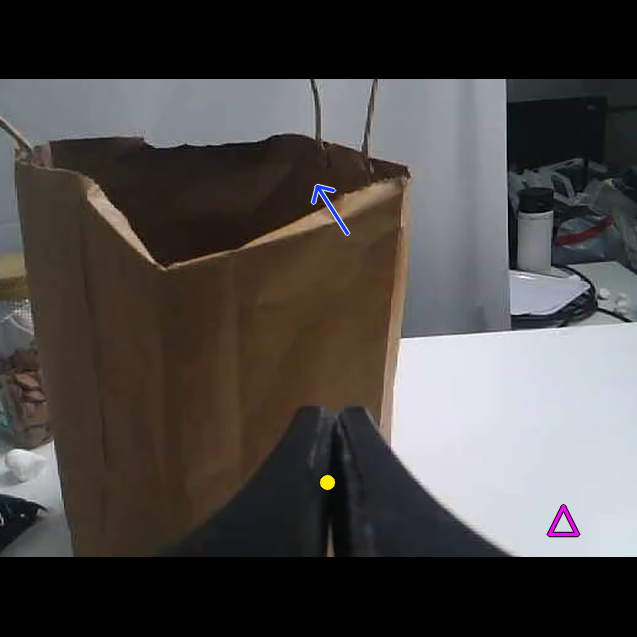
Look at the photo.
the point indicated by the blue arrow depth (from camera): 422 mm.
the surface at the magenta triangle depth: 416 mm.
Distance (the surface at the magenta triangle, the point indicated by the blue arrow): 285 mm.
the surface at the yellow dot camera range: 97 mm.
